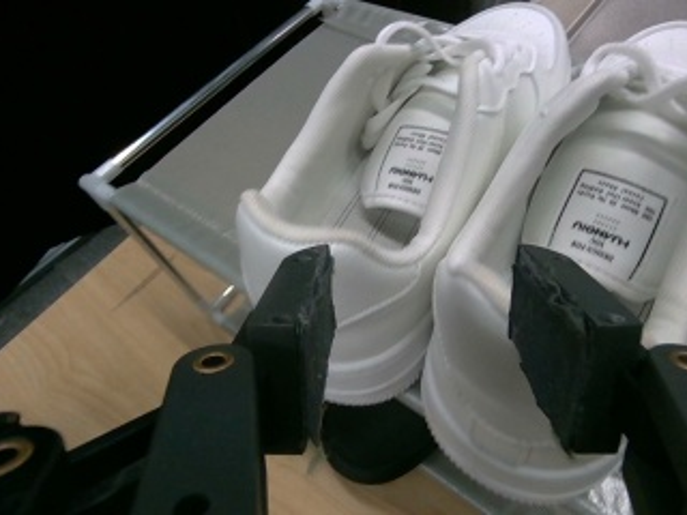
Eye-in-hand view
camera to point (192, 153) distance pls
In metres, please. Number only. 0.345
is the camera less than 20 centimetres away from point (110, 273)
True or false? false
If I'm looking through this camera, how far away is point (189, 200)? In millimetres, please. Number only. 319
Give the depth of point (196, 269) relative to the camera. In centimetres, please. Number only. 53.4
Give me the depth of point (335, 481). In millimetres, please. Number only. 380
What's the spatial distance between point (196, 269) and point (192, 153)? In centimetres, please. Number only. 21.5
